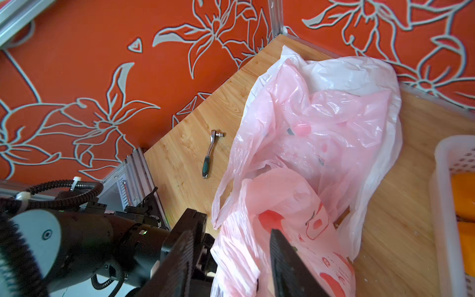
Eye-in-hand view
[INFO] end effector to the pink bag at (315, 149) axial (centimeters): 31.2
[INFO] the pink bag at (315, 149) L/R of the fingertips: right
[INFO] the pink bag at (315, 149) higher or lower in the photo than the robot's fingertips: higher
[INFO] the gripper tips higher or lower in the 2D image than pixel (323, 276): higher
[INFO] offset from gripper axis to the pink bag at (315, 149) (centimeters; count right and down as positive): (20.8, 10.9)
